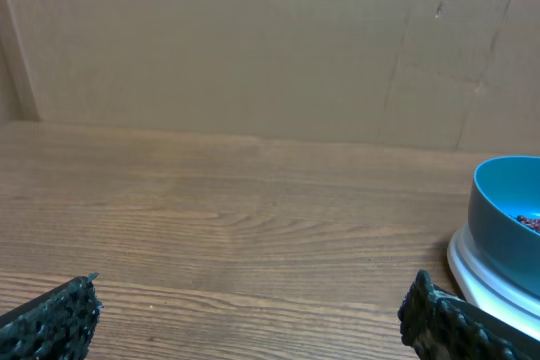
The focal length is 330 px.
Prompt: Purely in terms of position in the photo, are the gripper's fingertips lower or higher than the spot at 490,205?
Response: Lower

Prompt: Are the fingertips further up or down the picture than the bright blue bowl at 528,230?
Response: Down

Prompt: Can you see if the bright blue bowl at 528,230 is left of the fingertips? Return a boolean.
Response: False

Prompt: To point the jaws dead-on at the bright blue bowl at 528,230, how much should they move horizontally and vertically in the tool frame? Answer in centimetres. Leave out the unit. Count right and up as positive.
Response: (19.4, -6.0)

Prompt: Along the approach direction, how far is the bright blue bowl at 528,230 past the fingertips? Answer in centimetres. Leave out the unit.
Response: 12.0

